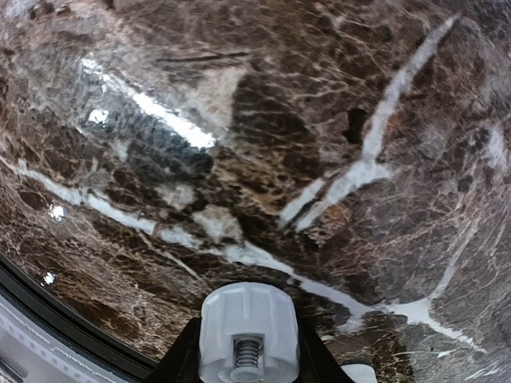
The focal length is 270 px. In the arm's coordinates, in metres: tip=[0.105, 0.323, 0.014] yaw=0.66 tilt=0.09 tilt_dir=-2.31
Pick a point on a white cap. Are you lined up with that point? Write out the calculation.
White cap: at (249, 332)
Spot straight below the gripper: (249, 327)
Error right in the image ≈ 0.001 m
Error up in the image ≈ 0.022 m
Image right, in the arm's axes = (cos(yaw), sin(yaw)) = (cos(0.66), sin(0.66)) = (0.790, 0.613)
Image up, in the arm's axes = (-sin(yaw), cos(yaw)) = (-0.613, 0.790)
Move = error right * image right + error up * image up = 0.001 * (0.790, 0.613) + 0.022 * (-0.613, 0.790) = (-0.013, 0.018) m
Target = tip + move = (0.105, 0.323) + (-0.013, 0.018) = (0.092, 0.341) m
Distance to move = sqrt((-0.013)^2 + 0.018^2) = 0.022 m
Lined up (within 0.02 m)? 0.022 >= 0.02, so no
